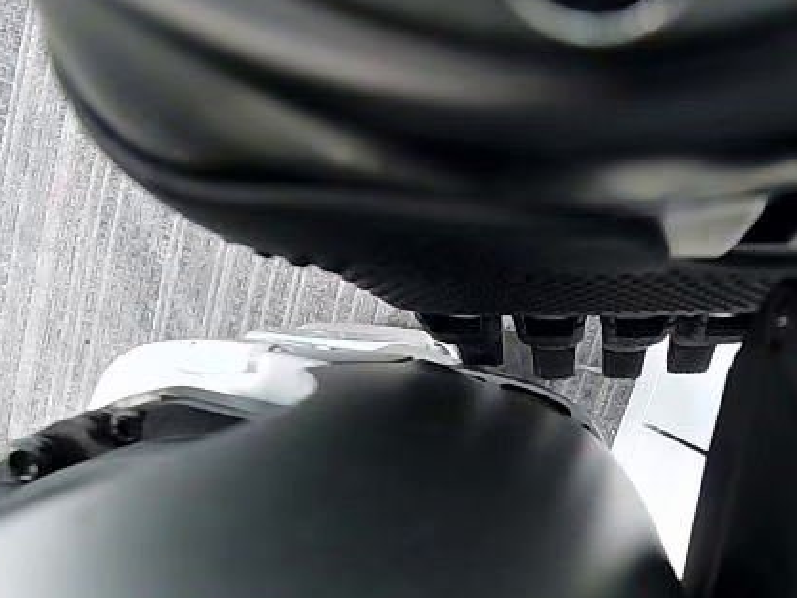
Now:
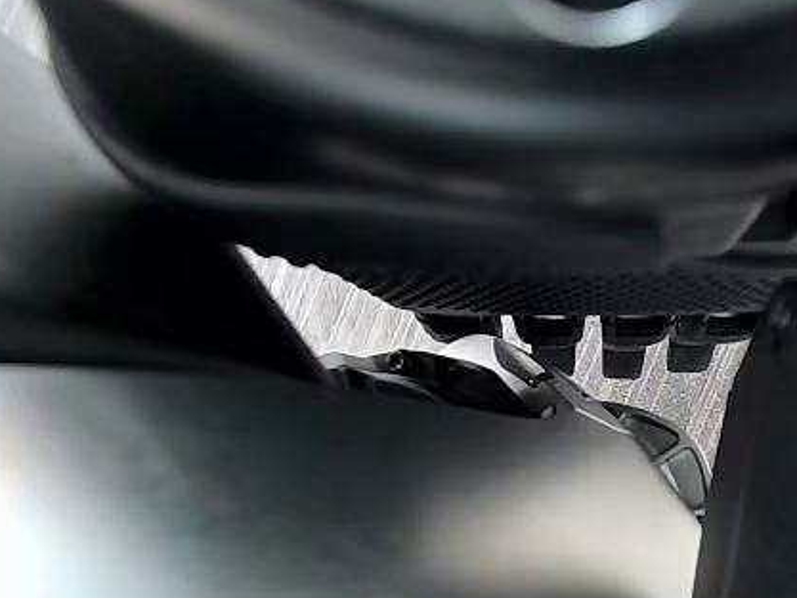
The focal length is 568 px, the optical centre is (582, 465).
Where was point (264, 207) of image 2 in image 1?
on the gripper
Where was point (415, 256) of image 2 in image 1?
on the gripper
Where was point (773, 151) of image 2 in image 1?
on the gripper
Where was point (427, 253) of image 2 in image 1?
on the gripper
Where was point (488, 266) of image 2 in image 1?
on the gripper
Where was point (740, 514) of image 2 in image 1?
on the gripper
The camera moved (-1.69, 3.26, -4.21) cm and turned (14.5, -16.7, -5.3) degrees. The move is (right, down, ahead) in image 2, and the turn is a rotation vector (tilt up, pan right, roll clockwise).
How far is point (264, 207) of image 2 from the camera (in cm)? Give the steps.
Match in image 1: it moves with the camera, so can't triangulate
Depth by eye ≈ 5.8 cm
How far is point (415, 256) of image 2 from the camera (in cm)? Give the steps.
Match in image 1: it moves with the camera, so can't triangulate
Depth by eye ≈ 6.7 cm
